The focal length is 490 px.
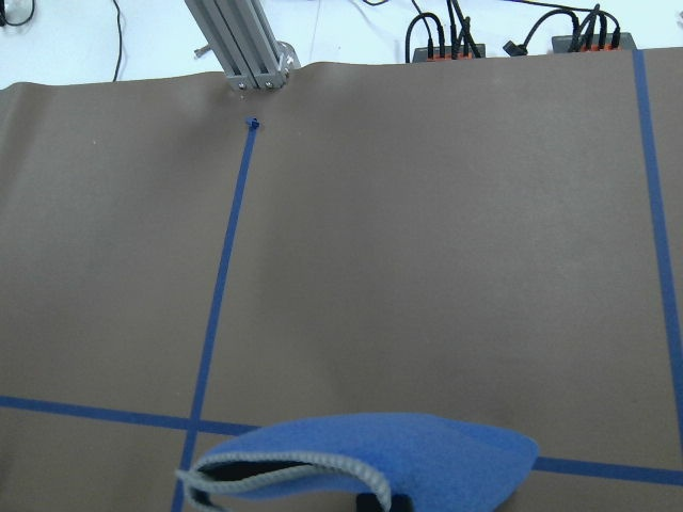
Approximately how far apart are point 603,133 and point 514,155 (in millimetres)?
83

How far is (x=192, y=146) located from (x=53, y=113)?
0.224 m

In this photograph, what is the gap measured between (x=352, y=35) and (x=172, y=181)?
1.179 ft

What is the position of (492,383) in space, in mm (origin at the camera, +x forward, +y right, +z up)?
(402, 122, -105)

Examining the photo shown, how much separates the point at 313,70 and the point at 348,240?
223 mm

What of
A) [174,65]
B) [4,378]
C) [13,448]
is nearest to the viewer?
[13,448]

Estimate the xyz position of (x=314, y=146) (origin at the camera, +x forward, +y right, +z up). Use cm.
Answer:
(53.2, -3.1, 11.6)

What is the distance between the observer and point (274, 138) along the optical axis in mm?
548

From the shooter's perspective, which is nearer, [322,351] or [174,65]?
[322,351]

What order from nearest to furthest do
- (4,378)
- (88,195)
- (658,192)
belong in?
1. (658,192)
2. (4,378)
3. (88,195)

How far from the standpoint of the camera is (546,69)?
50.8cm

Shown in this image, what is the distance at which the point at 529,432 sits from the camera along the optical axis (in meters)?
0.382

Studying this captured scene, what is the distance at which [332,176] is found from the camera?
1.681 feet

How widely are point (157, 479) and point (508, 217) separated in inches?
15.36

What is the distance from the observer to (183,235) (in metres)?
0.523

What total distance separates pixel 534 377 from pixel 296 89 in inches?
15.55

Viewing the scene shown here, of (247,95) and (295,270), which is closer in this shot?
(295,270)

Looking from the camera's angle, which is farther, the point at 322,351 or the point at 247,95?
the point at 247,95

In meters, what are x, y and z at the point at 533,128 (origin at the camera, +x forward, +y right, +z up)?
(0.485, 0.187, 0.124)

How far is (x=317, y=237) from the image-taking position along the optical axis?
0.488m

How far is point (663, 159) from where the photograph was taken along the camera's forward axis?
0.446 m

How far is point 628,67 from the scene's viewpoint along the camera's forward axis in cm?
49.0

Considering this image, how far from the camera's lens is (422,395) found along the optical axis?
0.410 m
